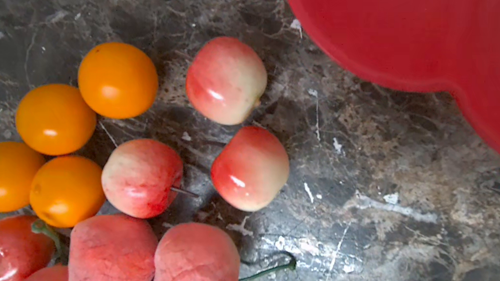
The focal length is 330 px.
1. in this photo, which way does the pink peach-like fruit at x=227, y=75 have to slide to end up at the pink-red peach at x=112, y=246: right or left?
Left.
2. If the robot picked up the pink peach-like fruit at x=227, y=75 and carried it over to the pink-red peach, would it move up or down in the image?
Down.
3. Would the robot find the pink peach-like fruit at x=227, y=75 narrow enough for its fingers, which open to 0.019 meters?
Nope.
